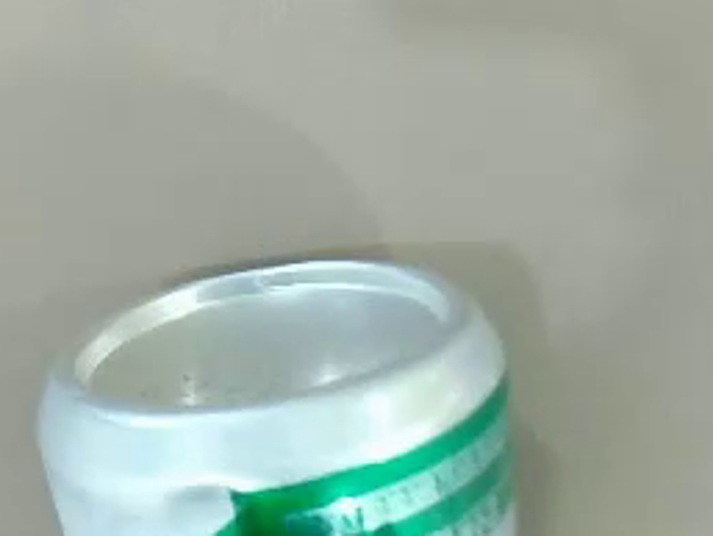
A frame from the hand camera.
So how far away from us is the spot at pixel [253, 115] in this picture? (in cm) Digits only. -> 13.4
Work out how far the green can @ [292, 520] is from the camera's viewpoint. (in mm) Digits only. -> 91
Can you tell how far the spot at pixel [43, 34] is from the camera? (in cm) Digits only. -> 13.2
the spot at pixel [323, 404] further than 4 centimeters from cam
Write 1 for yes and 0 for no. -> 1
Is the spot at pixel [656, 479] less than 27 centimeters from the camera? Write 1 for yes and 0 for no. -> 1
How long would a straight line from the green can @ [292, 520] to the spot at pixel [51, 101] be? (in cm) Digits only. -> 7.4
